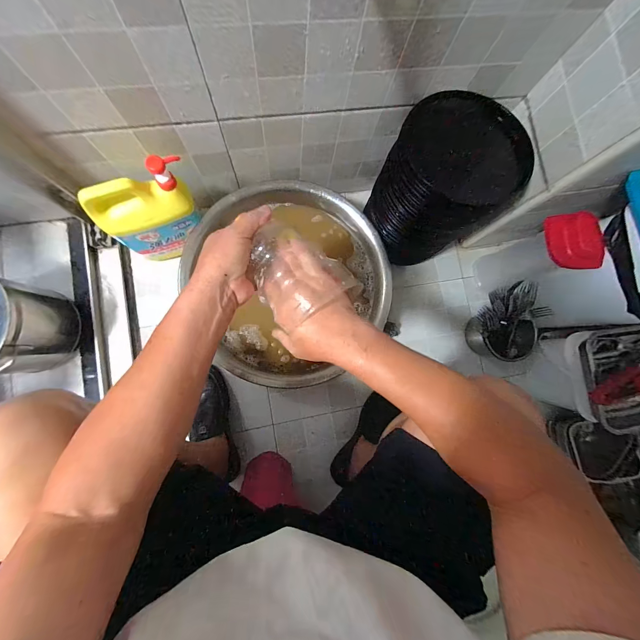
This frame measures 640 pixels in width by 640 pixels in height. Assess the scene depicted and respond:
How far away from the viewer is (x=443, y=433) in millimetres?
297

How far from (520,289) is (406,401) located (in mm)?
574

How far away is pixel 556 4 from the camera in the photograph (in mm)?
403

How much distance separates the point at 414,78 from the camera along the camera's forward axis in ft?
1.580

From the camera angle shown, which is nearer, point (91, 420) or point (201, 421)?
point (91, 420)

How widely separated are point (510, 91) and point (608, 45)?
148 millimetres

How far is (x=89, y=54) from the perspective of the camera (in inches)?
14.74

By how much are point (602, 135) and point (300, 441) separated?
33.06 inches

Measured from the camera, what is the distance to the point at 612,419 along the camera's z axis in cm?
56.9

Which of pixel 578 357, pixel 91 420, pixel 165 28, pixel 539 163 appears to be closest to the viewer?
pixel 91 420

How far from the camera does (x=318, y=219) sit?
707 mm

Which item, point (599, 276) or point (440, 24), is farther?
point (599, 276)

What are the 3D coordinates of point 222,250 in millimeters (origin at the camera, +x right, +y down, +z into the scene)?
(-110, -78, 325)

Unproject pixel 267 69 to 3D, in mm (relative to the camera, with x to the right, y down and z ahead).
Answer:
(-79, -376, 433)

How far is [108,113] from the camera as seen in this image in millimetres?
458

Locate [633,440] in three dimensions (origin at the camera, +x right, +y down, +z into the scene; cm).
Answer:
(73.0, 28.0, 67.3)

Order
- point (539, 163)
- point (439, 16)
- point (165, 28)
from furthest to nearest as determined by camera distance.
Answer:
point (539, 163), point (439, 16), point (165, 28)

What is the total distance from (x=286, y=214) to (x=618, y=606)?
72.4cm

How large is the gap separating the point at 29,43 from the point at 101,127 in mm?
128

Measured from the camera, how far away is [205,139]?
0.547 m

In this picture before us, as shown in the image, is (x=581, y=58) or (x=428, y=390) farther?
(x=581, y=58)

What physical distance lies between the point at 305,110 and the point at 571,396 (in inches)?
33.28

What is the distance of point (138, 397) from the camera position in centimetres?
27.7
